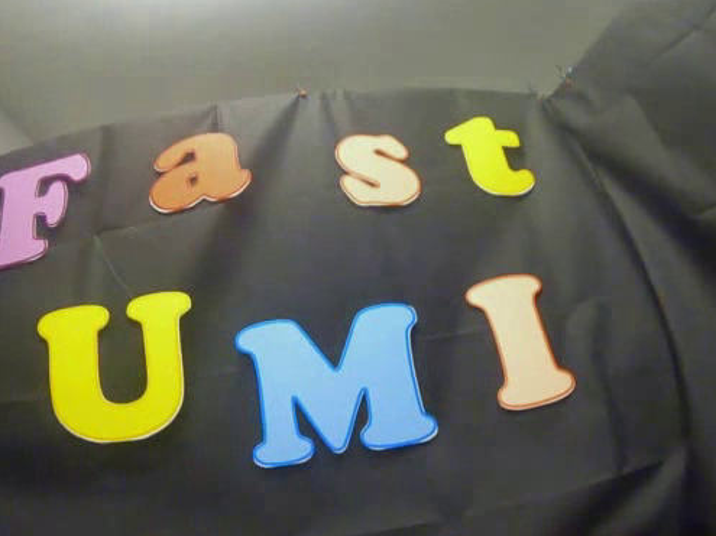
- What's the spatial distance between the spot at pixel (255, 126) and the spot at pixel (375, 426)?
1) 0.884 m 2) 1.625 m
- 1
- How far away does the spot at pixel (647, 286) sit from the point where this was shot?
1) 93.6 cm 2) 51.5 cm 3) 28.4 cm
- 1
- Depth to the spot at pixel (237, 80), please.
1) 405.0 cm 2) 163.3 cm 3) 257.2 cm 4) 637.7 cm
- 3
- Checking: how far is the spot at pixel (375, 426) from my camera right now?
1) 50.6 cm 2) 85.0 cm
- 2
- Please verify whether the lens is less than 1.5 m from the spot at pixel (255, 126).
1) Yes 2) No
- 1
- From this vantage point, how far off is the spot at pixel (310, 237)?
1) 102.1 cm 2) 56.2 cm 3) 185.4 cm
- 1
